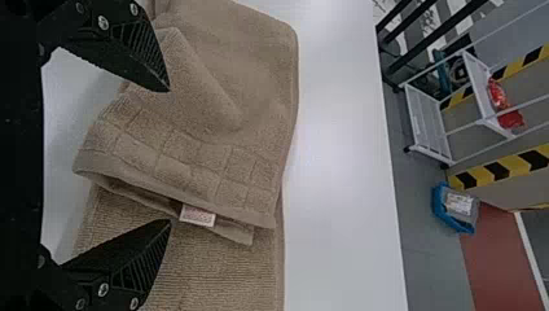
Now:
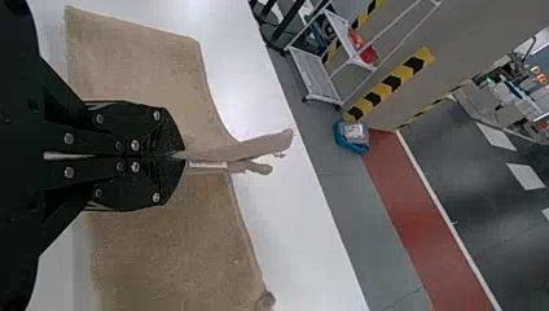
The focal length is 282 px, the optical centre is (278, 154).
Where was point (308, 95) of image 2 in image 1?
[413, 145]
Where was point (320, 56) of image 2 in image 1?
[439, 100]
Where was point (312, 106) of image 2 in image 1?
[414, 159]
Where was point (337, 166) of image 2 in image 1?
[426, 242]
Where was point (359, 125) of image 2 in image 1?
[468, 198]
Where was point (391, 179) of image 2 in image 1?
[494, 276]
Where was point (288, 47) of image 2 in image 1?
[404, 84]
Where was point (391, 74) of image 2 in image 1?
[536, 150]
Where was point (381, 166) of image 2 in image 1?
[483, 255]
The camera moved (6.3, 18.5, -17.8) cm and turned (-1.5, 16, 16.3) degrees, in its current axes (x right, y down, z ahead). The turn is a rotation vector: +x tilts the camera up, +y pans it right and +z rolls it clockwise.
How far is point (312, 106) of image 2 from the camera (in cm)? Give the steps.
Match in image 1: (414, 159)
Lens distortion: small
Without the rotation = (414, 159) rotated by (1.5, -16, -16.3) degrees = (323, 127)
Shift in y = 127 - 106 = 21 px
Pixels from centre = 127 - 154 = -27 px
Depth = (focal length * move down - pixels from centre * move ahead) / shift = (282 * 18.5 - (-27) * (-17.8)) / 21 = (5217 - 480.6) / 21 = 4736.4 / 21 = 225.5 cm
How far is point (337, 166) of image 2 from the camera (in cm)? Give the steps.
Match in image 1: (426, 242)
Lens distortion: small
Without the rotation = (426, 242) rotated by (1.5, -16, -16.3) degrees = (352, 196)
Shift in y = 196 - 166 = 30 px
Pixels from centre = 196 - 154 = 42 px
Depth = (focal length * move down - pixels from centre * move ahead) / shift = (282 * 18.5 - 42 * (-17.8)) / 30 = (5217 - (-747.6)) / 30 = 5964.6 / 30 = 198.8 cm
